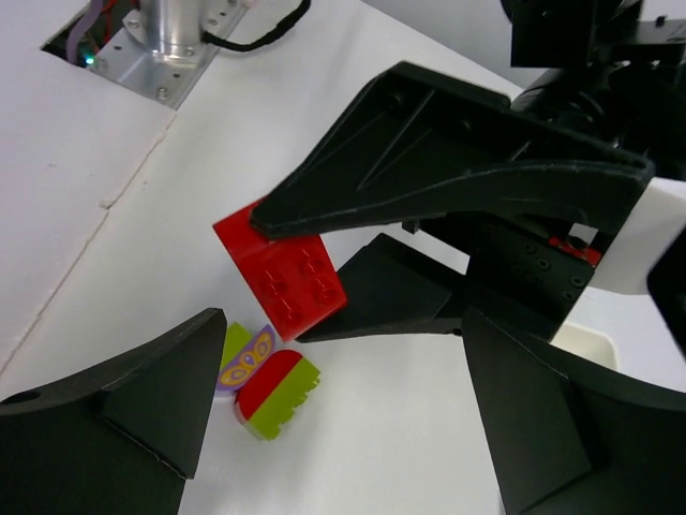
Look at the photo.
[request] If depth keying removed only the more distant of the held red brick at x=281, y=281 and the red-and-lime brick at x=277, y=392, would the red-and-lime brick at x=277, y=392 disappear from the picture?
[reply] yes
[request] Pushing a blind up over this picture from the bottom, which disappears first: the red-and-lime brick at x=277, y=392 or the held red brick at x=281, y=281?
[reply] the red-and-lime brick
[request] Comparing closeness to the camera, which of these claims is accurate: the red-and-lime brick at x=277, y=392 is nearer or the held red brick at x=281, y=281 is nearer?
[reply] the held red brick is nearer
